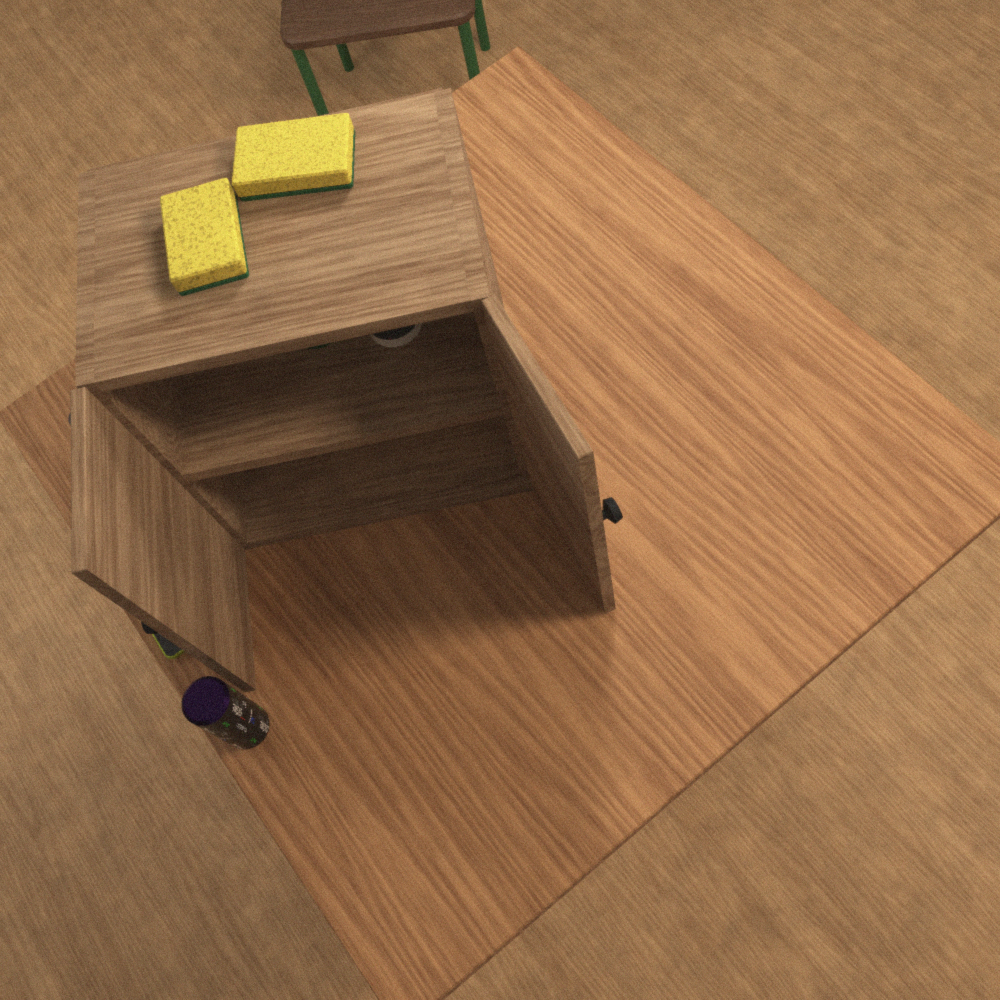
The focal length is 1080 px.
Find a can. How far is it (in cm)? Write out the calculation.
Pixel: (225, 712)
Endpoints: (212, 734), (239, 692)
Size in pixels = √((239 - 212)² + (734 - 692)²) = 50 px
Actual size ≈ 5.1 cm
Depth = focal length · actual size / size in pixels = 1080 · 5.1 / 50 = 110.2 cm
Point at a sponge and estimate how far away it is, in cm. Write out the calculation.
Pixel: (294, 157)
Endpoints: (233, 165), (354, 150)
Size in pixels = √((354 - 233)² + (165 - 150)²) = 122 px
Actual size ≈ 11.8 cm
Depth = focal length · actual size / size in pixels = 1080 · 11.8 / 122 = 104.5 cm
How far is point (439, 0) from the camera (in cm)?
236.7
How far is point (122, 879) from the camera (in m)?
2.140
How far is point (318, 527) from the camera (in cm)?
132.6
